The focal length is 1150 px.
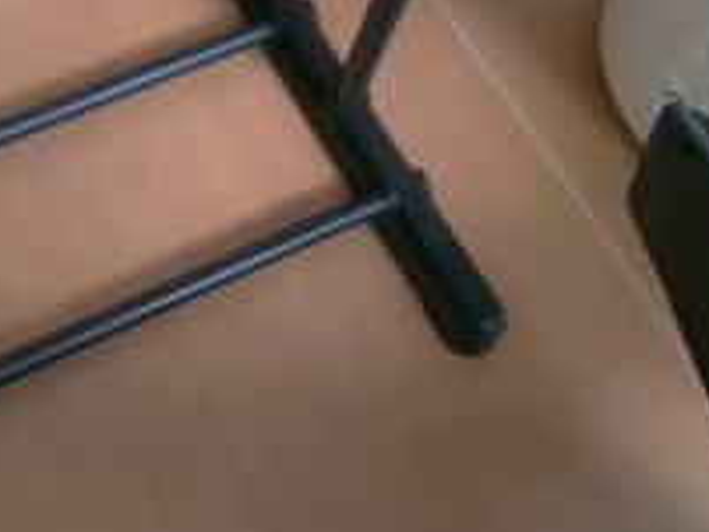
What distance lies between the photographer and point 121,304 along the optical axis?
771 millimetres

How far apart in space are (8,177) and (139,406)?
0.19 meters

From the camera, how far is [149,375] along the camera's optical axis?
0.77 meters

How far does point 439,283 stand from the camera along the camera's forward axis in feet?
2.69

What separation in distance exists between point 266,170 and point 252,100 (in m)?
0.06

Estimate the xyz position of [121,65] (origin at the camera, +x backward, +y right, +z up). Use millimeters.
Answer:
(-858, -179, 154)

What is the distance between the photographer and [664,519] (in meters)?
0.81

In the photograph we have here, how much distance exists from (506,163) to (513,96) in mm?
62

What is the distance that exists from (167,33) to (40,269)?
0.724 feet

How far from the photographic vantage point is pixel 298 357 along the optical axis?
2.612ft

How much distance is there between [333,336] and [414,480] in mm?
109

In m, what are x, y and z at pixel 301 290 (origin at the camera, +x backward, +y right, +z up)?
(-0.816, -0.041, -0.016)

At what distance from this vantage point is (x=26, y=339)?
0.75 metres

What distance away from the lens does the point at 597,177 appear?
0.91 metres

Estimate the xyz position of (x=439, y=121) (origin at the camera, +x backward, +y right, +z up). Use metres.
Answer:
(-0.899, 0.059, 0.111)

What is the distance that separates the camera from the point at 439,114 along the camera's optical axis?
901mm

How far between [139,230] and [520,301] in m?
0.27

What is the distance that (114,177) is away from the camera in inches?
32.23
